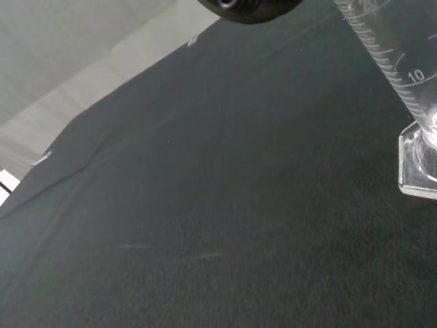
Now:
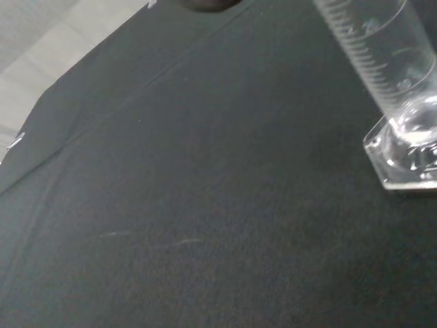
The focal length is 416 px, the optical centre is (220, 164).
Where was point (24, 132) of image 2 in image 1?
[50, 151]
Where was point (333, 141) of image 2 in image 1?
[374, 163]
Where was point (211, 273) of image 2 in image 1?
[230, 289]
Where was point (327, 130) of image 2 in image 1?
[367, 153]
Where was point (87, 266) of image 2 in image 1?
[96, 277]
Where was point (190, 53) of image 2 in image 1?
[225, 84]
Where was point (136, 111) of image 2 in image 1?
[165, 134]
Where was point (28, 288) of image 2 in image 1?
[31, 296]
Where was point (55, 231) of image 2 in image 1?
[68, 242]
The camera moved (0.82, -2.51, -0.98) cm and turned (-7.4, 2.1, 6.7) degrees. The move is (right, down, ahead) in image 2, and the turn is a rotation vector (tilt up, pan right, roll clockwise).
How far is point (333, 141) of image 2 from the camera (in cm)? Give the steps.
Same point in image 1: (374, 163)
Lens distortion: small
Corrected for the turn = (374, 163) rotated by (7.4, -2.1, -6.7) degrees = (354, 92)
Disparity in y = 92 - 141 = -49 px
Pixels from centre = 92 - 164 = -72 px
Depth = (focal length * move down - pixels from centre * move ahead) / disparity = (416 * (-2.51) - (-72) * (-0.98)) / (-49) = (-1044.16 - 70.56) / (-49) = -1114.72 / (-49) = 22.7 cm
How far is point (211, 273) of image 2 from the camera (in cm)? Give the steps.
Same point in image 1: (230, 289)
Lens distortion: small
Corrected for the turn = (230, 289) rotated by (7.4, -2.1, -6.7) degrees = (226, 231)
Disparity in y = 231 - 273 = -42 px
Pixels from centre = 231 - 164 = 67 px
Depth = (focal length * move down - pixels from centre * move ahead) / disparity = (416 * (-2.51) - 67 * (-0.98)) / (-42) = (-1044.16 - (-65.66)) / (-42) = -978.5 / (-42) = 23.3 cm
